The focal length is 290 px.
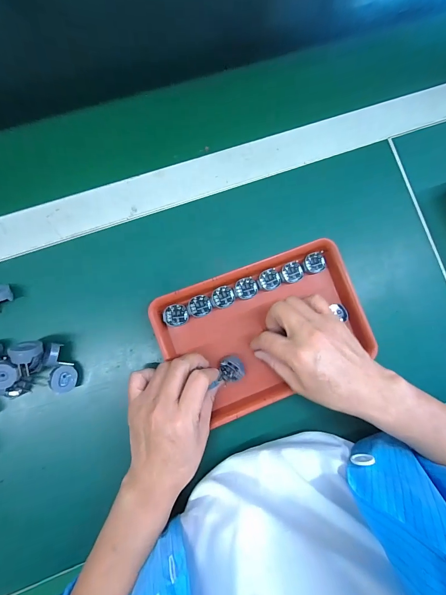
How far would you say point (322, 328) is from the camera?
11.45 inches

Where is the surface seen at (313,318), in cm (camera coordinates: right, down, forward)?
(9.3, 2.2, 30.0)

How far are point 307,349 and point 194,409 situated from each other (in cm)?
11.9

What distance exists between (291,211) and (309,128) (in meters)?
0.13

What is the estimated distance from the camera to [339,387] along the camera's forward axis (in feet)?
0.90

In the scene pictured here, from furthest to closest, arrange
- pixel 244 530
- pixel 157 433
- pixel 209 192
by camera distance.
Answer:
pixel 209 192, pixel 157 433, pixel 244 530

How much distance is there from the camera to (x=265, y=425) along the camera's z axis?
34.9 centimetres

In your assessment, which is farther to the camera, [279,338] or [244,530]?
[279,338]

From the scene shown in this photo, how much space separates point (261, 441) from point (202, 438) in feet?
0.28

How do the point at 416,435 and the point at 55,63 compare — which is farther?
the point at 55,63

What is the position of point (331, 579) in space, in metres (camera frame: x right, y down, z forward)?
(0.070, 0.182, 0.190)

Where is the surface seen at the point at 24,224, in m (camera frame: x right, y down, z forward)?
(-0.233, -0.086, 0.345)

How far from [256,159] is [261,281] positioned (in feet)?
0.53

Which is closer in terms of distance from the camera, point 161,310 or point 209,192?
point 161,310

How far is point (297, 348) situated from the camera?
28.0cm

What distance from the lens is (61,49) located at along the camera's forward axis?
0.68m

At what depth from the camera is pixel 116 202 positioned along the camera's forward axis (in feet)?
1.17

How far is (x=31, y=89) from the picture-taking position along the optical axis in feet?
2.33

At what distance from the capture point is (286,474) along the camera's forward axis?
26.7cm

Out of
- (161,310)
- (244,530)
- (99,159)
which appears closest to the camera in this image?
(244,530)

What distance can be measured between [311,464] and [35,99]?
959 millimetres

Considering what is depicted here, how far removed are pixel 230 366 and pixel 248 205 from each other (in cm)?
29.4

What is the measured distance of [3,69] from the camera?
0.66 metres
